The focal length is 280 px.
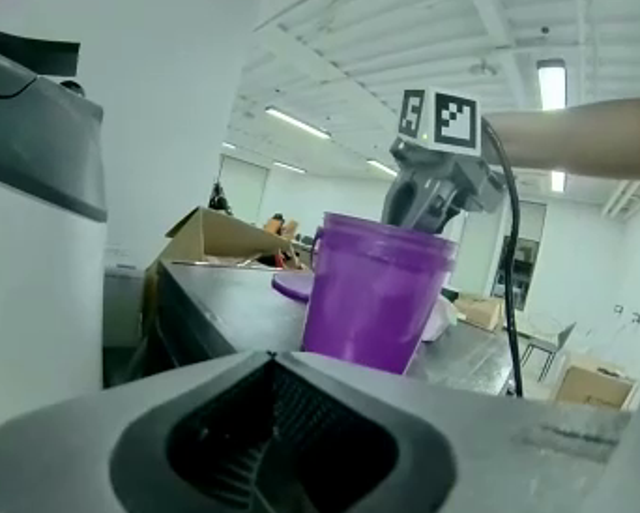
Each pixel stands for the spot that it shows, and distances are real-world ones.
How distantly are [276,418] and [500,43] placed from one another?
232.0cm

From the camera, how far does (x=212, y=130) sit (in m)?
1.411

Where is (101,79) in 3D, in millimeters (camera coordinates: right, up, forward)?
(-945, 767, 856)

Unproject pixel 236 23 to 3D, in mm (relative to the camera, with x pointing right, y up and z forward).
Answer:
(-446, 1369, 1269)

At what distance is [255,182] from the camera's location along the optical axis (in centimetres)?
519.0

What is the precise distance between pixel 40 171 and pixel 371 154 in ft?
18.309

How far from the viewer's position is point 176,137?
1.258 meters

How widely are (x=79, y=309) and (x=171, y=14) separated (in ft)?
5.174

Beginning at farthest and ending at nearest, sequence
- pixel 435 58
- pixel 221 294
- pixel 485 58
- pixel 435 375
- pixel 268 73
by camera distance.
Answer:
pixel 268 73
pixel 435 58
pixel 485 58
pixel 221 294
pixel 435 375

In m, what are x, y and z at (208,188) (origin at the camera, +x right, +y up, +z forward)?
(-0.641, 0.390, 1.512)

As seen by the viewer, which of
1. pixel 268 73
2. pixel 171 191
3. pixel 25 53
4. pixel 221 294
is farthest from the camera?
pixel 268 73

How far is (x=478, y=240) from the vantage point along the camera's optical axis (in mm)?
5716

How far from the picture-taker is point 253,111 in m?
3.940

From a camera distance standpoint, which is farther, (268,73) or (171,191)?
(268,73)

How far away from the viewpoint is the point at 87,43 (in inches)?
29.04

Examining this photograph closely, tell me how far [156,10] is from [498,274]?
679.2 cm

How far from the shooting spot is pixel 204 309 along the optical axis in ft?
1.155

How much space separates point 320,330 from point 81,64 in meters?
1.407

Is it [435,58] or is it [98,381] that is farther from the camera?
[435,58]

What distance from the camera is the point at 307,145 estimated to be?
16.294 ft

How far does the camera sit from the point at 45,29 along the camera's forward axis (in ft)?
1.893

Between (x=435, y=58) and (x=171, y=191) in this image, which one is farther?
(x=435, y=58)

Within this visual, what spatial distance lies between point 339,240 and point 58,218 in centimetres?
24.5
